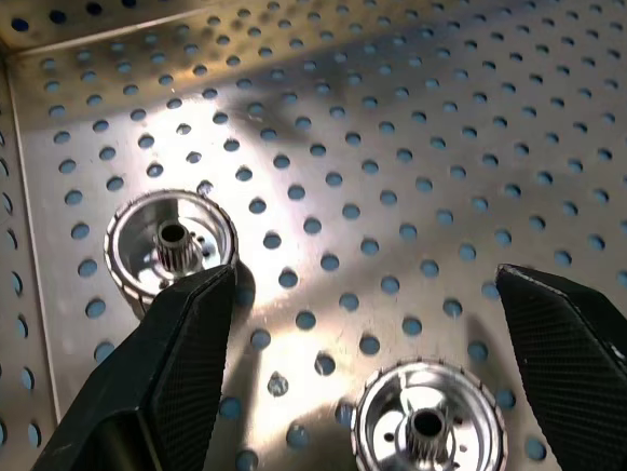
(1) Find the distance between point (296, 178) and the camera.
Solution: 161 mm
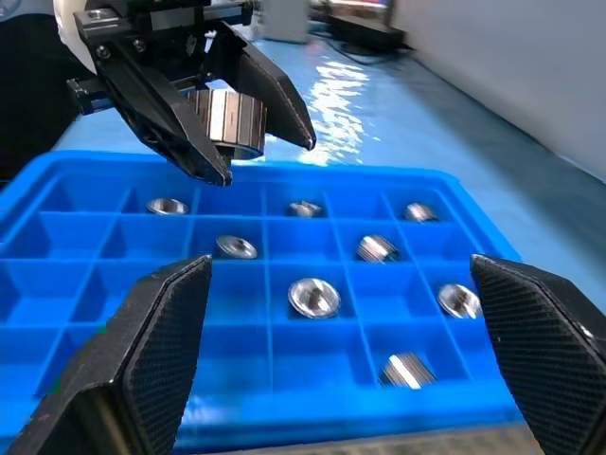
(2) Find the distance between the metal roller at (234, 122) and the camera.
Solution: 135 mm
